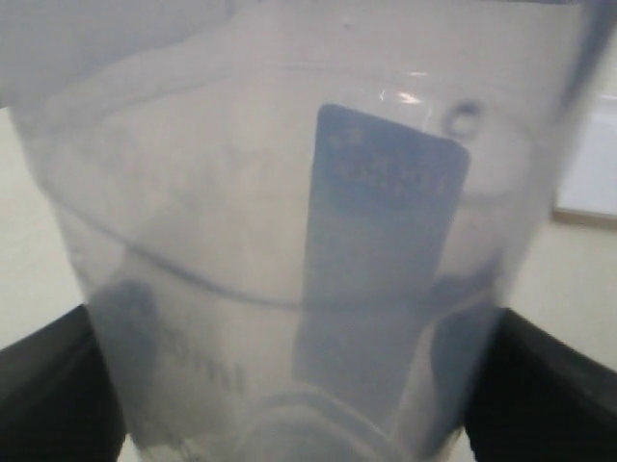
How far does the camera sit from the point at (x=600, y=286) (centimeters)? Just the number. 21.9
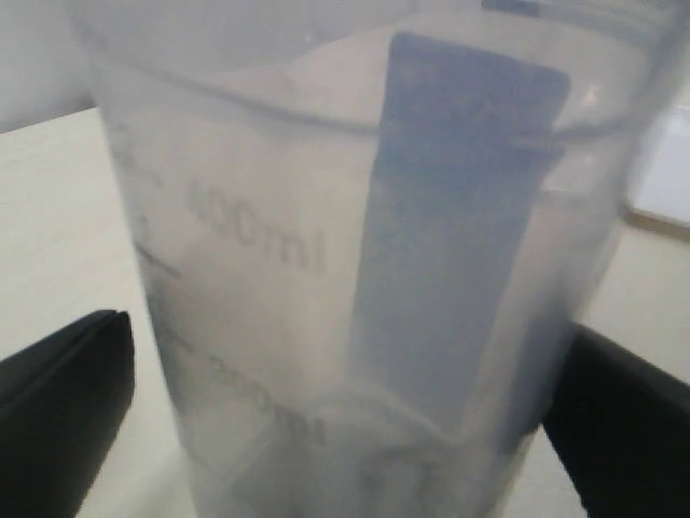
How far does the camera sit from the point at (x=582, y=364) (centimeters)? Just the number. 10.2
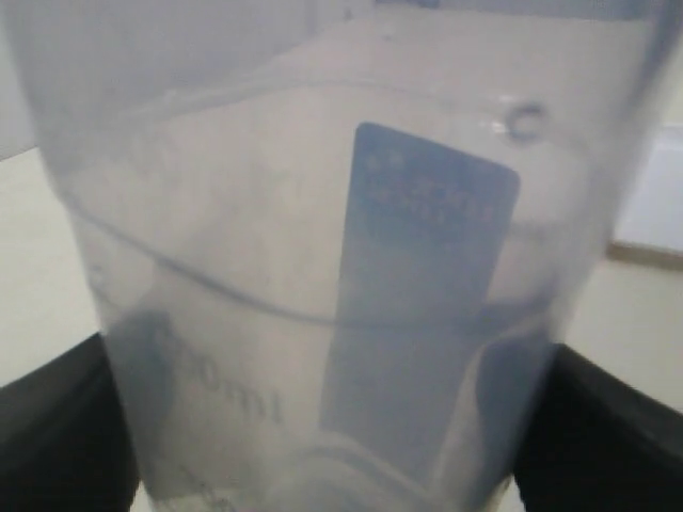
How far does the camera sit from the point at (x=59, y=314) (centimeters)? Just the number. 23.8
